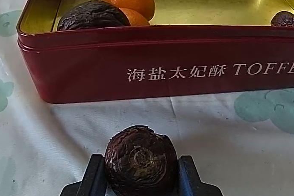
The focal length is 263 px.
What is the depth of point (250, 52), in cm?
13.8
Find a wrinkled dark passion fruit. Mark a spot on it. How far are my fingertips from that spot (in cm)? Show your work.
Where the fingertips would meet: pixel (140, 163), depth ≈ 13.1 cm
Wrinkled dark passion fruit: pixel (141, 172), depth ≈ 10.7 cm
Ahead = object depth − fingertip depth = 10.7 − 13.1 = -2.4 cm
Right of the fingertips ≈ 0.0 cm
Down from the fingertips ≈ -0.2 cm
Straight-line distance = √(ahead² + right² + down²) = √((-2.4)² + 0.0² + (-0.2)²) = 2.4 cm
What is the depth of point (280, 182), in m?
0.122
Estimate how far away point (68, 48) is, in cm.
12.6
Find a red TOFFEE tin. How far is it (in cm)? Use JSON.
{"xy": [194, 65], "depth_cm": 14.2}
